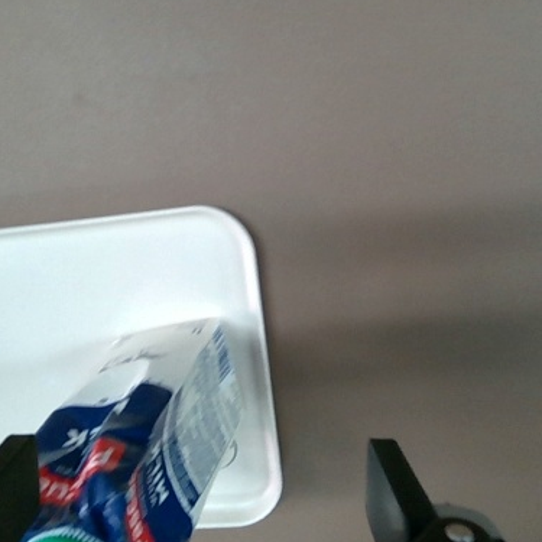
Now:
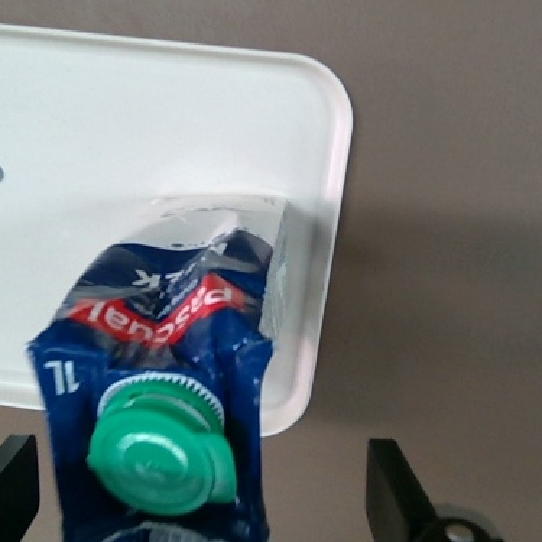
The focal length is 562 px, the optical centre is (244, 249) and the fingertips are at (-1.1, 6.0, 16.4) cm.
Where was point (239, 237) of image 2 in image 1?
[141, 390]
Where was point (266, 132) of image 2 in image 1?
[189, 269]
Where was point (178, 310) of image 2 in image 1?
[82, 469]
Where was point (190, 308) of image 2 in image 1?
[86, 469]
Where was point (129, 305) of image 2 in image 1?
[52, 469]
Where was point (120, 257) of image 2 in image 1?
[58, 422]
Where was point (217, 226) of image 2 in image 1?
[133, 377]
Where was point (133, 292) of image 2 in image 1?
[60, 455]
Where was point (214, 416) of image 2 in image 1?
out of view
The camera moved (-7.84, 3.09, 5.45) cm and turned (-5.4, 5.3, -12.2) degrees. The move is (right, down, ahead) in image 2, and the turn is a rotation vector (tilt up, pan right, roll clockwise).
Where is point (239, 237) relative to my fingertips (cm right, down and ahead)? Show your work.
Match in image 1: (141, 390)
Lens distortion: small
With the camera's turn undone = (141, 390) rotated by (5.4, -5.3, 12.2) degrees = (66, 307)
Shift in x = 66 - 239 = -173 px
Pixels from centre = 66 - 244 = -178 px
Depth = (focal length * move right - pixels from centre * move ahead) / shift = (562 * (-7.84) - (-178) * 5.45) / (-173) = (-4406.08 - (-970.1)) / (-173) = -3435.98 / (-173) = 19.9 cm
Right of the camera = (x - centre x) * depth / focal length = (239 - 244) * 19.9 / 562 = -0.2 cm
Down from the camera = (y - centre y) * depth / focal length = (237 - 249) * 19.9 / 562 = -0.4 cm
From the fingertips = (right, down, depth) - fingertips = (-0.2, -0.4, 19.9) - (-1.1, 6.0, 16.4) = (0.9, -6.4, 3.5) cm
Between the fingers? no
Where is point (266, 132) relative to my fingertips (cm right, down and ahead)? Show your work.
Match in image 1: (189, 269)
Lens distortion: small
With the camera's turn undone = (189, 269) rotated by (5.4, -5.3, 12.2) degrees = (139, 198)
Shift in x = 139 - 266 = -127 px
Pixels from centre = 139 - 244 = -105 px
Depth = (focal length * move right - pixels from centre * move ahead) / shift = (562 * (-7.84) - (-105) * 5.45) / (-127) = (-4406.08 - (-572.25)) / (-127) = -3833.83 / (-127) = 30.2 cm
Right of the camera = (x - centre x) * depth / focal length = (266 - 244) * 30.2 / 562 = 1.2 cm
Down from the camera = (y - centre y) * depth / focal length = (132 - 249) * 30.2 / 562 = -6.3 cm
From the fingertips = (right, down, depth) - fingertips = (1.2, -6.3, 30.2) - (-1.1, 6.0, 16.4) = (2.3, -12.3, 13.8) cm
Between the fingers? no
